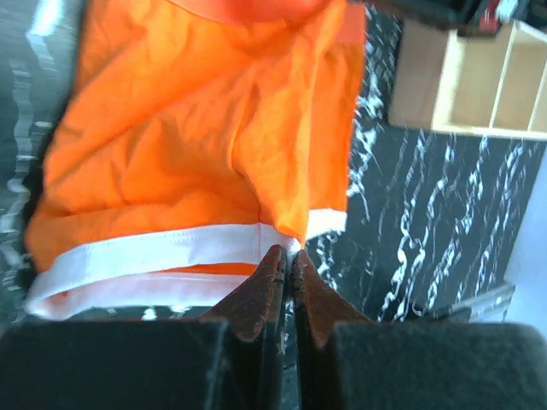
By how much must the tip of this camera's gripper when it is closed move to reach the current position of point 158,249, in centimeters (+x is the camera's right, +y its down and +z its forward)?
(-6.3, 0.3, 3.9)

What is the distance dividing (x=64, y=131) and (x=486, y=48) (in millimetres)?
397

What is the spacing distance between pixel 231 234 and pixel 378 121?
228 mm

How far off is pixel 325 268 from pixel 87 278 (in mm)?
237

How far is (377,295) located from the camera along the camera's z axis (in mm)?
443

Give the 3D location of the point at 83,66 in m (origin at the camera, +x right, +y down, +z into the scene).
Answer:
(-0.103, -0.076, 0.206)

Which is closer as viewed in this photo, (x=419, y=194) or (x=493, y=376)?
(x=493, y=376)

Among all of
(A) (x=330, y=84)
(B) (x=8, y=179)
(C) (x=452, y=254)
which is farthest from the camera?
(C) (x=452, y=254)

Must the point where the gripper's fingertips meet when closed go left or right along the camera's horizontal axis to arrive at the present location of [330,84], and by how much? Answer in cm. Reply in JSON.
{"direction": "right", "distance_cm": 3.8}

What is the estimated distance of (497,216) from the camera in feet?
1.90

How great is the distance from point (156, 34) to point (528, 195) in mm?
672

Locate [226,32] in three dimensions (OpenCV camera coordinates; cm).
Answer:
(-2.9, -10.8, 23.4)

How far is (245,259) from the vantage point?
0.607 feet

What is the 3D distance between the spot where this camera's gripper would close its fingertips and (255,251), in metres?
0.04

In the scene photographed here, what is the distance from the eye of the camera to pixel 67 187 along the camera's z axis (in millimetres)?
204

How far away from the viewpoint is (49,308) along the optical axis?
204mm

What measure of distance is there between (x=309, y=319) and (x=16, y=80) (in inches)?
7.92

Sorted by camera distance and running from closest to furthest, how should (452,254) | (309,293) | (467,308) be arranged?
(309,293) < (452,254) < (467,308)

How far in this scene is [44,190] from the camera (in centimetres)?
20.6

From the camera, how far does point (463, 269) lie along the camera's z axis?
0.56 m

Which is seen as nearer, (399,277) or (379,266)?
(379,266)

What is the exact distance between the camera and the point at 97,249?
19.0cm

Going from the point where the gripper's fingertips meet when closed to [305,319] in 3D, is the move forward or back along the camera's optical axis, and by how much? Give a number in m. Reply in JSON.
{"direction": "back", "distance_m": 0.073}

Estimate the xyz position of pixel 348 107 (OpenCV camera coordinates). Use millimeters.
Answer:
(61, -78, 294)

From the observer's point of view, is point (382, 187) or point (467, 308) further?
point (467, 308)

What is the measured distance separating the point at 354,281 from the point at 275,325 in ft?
1.16

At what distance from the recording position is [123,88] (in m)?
0.21
